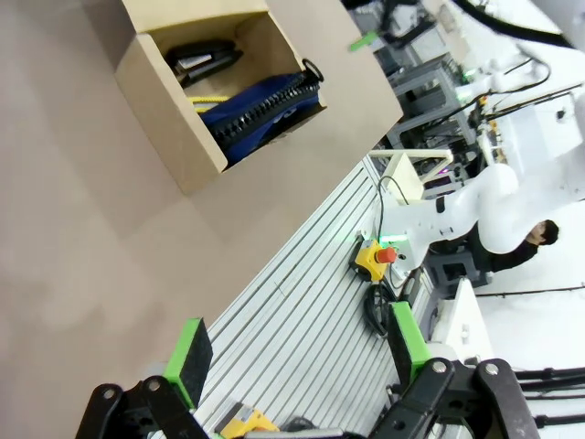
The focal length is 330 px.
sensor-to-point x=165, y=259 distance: 13.9 inches
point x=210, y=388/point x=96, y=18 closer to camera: Point x=96, y=18
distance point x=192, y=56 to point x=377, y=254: 23.1 inches
